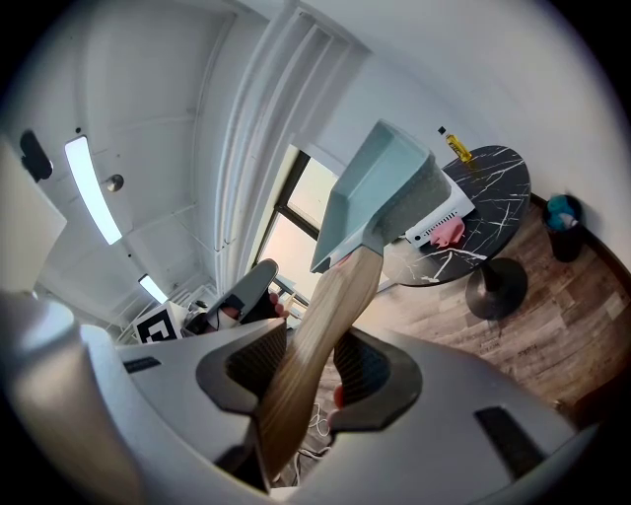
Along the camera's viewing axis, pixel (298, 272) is 2.9 meters out.
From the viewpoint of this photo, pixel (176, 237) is 2.4 meters away.
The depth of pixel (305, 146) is 1.2 meters.
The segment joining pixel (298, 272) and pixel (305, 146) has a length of 2.2 meters.
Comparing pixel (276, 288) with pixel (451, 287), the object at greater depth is pixel (276, 288).
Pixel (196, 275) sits 3.9 meters from the camera.
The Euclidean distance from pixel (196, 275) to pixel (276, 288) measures 2.8 meters.
